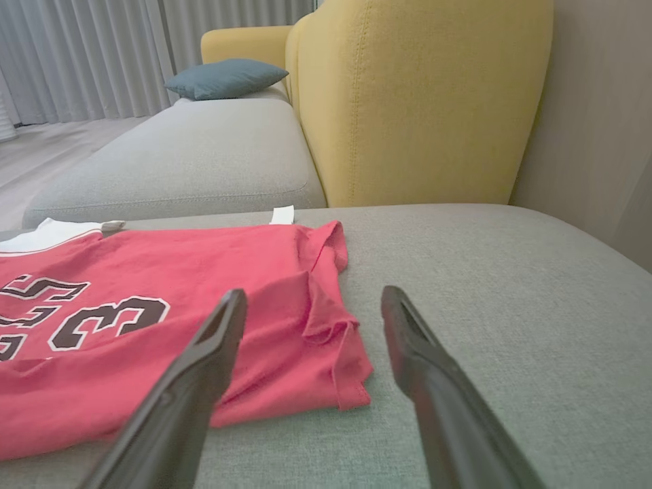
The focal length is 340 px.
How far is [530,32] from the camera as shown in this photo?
46.9 cm

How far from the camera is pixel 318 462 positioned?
156 millimetres

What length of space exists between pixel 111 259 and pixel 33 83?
4.115m

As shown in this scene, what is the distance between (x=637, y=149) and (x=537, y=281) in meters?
0.259

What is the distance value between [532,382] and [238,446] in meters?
0.175

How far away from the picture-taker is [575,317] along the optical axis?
25.2 cm

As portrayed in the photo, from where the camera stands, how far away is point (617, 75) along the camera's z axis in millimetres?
425

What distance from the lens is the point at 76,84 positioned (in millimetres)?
3147

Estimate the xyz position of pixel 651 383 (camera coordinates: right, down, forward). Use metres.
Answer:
(0.203, 0.086, 0.203)

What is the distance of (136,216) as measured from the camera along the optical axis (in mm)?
563

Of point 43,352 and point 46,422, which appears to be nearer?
point 46,422

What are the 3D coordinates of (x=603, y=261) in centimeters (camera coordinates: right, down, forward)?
(27.2, 1.7, 33.4)

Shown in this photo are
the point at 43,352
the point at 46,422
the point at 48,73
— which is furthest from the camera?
the point at 48,73

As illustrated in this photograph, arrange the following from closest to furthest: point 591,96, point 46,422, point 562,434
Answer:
point 46,422 → point 562,434 → point 591,96

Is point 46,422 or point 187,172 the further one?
point 187,172

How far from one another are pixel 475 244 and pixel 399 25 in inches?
11.93

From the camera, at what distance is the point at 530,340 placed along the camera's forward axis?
0.752ft

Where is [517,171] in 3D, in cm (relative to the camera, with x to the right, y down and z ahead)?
(31.2, -11.9, 57.0)

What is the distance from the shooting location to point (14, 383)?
0.550ft

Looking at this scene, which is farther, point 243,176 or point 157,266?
point 243,176

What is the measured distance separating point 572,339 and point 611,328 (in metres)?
0.040

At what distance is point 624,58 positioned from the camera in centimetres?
41.5

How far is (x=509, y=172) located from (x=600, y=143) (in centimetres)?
12.9
